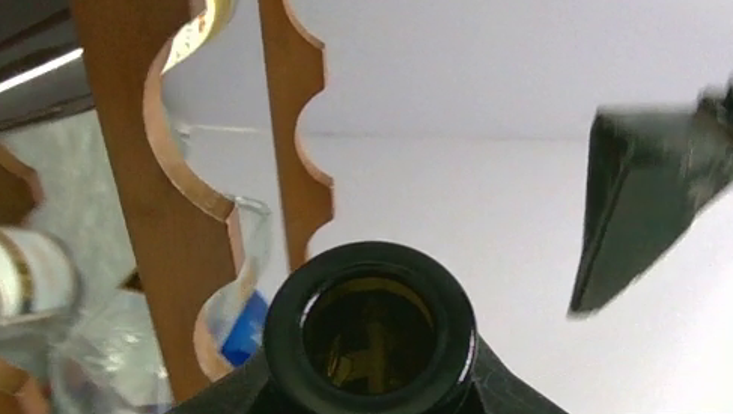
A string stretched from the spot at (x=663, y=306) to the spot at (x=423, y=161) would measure 36cm.
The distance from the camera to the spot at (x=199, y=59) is 80cm.
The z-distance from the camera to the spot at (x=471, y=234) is 83cm.
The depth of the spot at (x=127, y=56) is 21cm.
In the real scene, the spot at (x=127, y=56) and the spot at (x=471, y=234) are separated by 66cm, point to point.
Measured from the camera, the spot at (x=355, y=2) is 68cm away.
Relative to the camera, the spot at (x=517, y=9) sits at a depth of 67cm.
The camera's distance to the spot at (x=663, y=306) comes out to 77cm.
